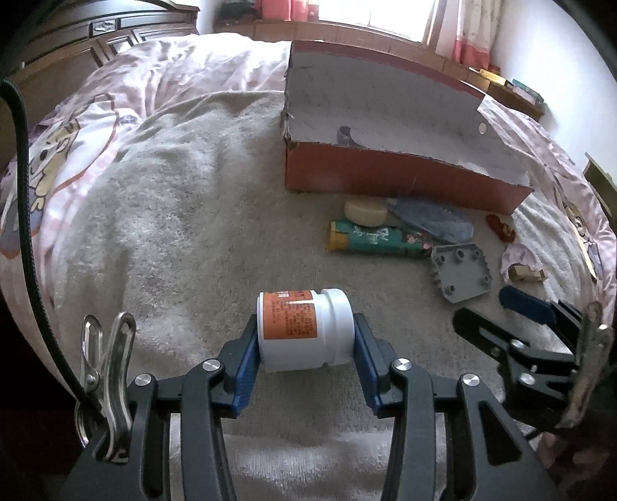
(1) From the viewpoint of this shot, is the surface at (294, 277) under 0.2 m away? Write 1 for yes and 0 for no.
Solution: 1
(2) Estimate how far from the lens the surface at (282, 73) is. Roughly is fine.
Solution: Relative to the camera, the surface at (282, 73) sits at a depth of 0.33 m.
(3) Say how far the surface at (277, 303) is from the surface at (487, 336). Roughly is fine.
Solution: The distance from the surface at (277, 303) to the surface at (487, 336) is 0.11 m.
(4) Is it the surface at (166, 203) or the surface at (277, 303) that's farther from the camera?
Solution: In terms of distance to the camera, between the surface at (166, 203) and the surface at (277, 303) the larger belongs to the surface at (166, 203).
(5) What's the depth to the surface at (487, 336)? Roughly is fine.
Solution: From the lens, the surface at (487, 336) is about 0.10 m away.
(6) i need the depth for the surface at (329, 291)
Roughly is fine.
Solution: In this image, the depth of the surface at (329, 291) is roughly 0.11 m.
